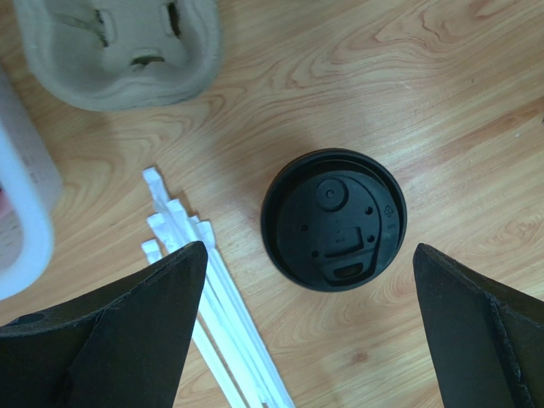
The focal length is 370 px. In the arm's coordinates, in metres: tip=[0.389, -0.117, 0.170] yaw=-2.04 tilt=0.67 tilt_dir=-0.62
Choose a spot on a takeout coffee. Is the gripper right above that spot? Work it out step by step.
Takeout coffee: pixel (334, 220)
Where the gripper would land: (298, 219)
Gap right in the image ~ 0.021 m
Gap up in the image ~ -0.001 m
Image right, in the arm's axes = (cos(yaw), sin(yaw)) = (cos(-2.04), sin(-2.04)) = (-0.452, -0.892)
Image up, in the arm's axes = (-sin(yaw), cos(yaw)) = (0.892, -0.452)
Move = gap right * image right + gap up * image up = 0.021 * (-0.452, -0.892) + (-0.001) * (0.892, -0.452) = (-0.010, -0.018) m
New position = tip + move = (0.389, -0.117) + (-0.010, -0.018) = (0.379, -0.135) m
Distance to move = sqrt((-0.010)**2 + (-0.018)**2) = 0.021 m
Lined up (within 0.02 m)? 0.021 >= 0.02, so no
